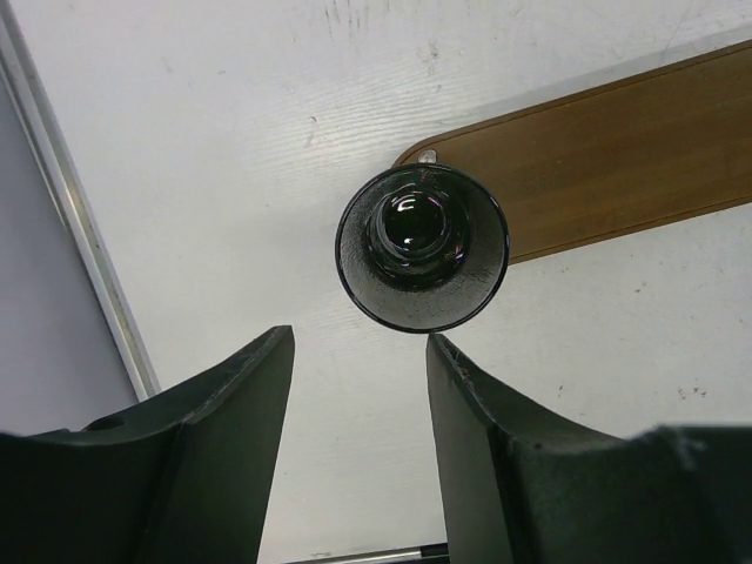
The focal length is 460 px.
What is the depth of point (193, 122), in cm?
34.2
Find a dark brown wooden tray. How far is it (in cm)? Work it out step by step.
Pixel: (643, 152)
Opposite edges: (571, 95), (614, 236)
Size in pixels = √((614 - 571)² + (236 - 95)²) = 147 px
Real size ≈ 9.9 cm
Depth = focal length · real size / size in pixels = 460 · 9.9 / 147 = 31.0 cm
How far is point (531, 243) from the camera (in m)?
0.32
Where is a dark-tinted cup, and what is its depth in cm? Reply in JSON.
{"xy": [421, 252], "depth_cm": 31.9}
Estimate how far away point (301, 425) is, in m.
0.41
